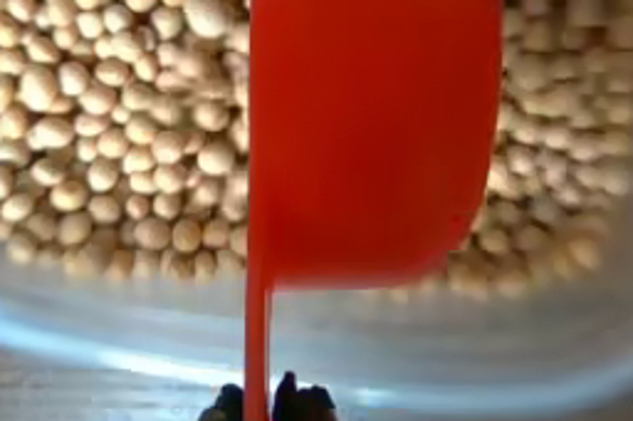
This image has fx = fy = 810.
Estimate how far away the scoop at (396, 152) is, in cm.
9.9
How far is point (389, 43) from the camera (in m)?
0.09
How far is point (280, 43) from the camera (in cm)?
9.2
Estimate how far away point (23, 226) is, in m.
0.17
